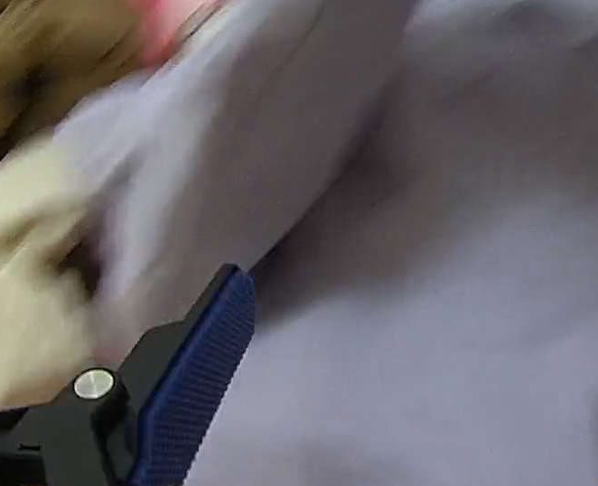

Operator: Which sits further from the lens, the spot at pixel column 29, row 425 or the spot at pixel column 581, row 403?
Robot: The spot at pixel column 581, row 403.
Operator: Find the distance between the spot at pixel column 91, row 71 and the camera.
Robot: 42.7 cm.
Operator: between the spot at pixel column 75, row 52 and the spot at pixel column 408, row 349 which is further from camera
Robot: The spot at pixel column 75, row 52.
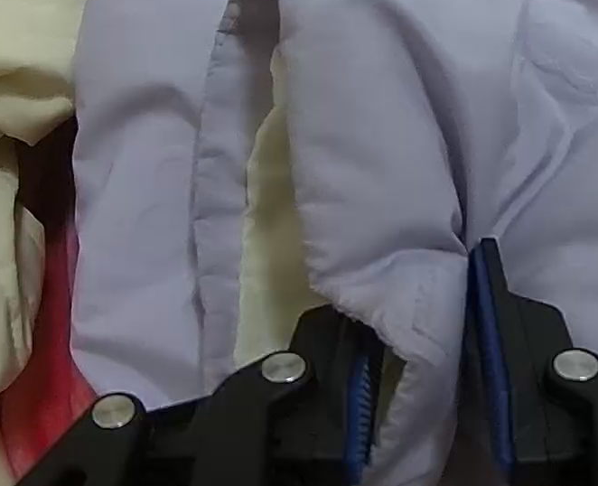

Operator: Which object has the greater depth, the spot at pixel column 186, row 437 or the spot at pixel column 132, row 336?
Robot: The spot at pixel column 132, row 336.
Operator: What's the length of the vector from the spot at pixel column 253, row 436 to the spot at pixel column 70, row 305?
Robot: 15.2 cm.
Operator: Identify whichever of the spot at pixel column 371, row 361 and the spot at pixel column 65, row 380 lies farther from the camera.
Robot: The spot at pixel column 65, row 380.
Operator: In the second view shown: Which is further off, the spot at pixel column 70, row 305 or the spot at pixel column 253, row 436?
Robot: The spot at pixel column 70, row 305.
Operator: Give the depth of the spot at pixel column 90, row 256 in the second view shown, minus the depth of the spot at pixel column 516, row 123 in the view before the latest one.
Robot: -6.5 cm.
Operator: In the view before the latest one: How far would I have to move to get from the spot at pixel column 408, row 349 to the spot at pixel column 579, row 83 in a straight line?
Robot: 12.5 cm.
